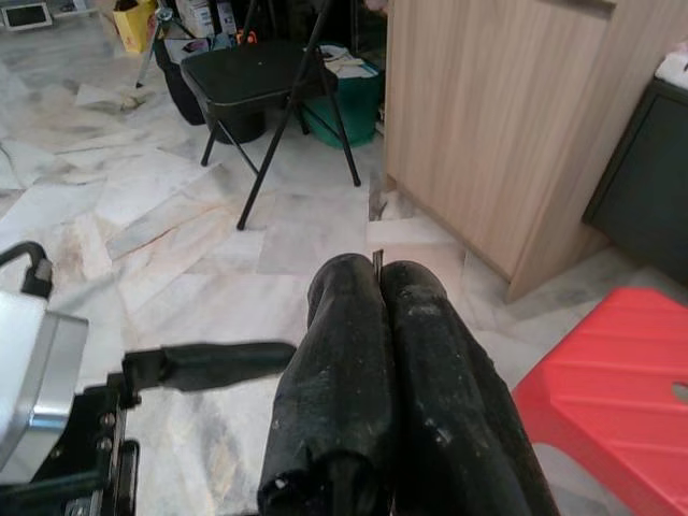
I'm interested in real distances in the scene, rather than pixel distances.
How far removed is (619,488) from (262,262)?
100.0 cm

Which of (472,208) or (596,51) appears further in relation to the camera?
(472,208)

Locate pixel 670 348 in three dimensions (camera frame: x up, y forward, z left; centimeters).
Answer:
(-12.7, 55.3, -42.3)

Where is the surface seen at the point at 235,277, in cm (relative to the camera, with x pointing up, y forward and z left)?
(-7.8, 124.8, 30.8)

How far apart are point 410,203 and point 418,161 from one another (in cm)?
22.0

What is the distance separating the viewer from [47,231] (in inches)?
56.21

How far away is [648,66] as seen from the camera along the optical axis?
2.529 ft

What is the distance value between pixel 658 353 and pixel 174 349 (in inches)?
23.97

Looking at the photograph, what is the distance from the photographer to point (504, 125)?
0.909 meters

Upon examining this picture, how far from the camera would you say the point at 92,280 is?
4.183 feet

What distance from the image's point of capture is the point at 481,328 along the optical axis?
3.563ft

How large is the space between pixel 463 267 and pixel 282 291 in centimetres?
51.8

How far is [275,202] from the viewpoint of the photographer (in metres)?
1.472

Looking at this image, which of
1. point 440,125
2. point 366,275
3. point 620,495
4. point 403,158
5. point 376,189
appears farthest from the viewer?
point 376,189

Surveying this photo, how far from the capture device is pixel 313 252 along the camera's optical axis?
1299mm

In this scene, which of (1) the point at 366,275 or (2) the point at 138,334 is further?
(2) the point at 138,334

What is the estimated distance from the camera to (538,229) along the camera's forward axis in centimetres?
94.6

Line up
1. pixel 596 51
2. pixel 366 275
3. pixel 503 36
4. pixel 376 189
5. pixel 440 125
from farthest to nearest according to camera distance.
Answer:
pixel 376 189
pixel 440 125
pixel 503 36
pixel 596 51
pixel 366 275

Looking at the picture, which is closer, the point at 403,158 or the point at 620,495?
the point at 620,495

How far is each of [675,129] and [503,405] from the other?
3.184 feet

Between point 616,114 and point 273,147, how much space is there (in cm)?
85.1

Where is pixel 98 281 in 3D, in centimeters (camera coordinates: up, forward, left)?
(-9.0, 127.5, 72.3)

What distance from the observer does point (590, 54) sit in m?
0.700
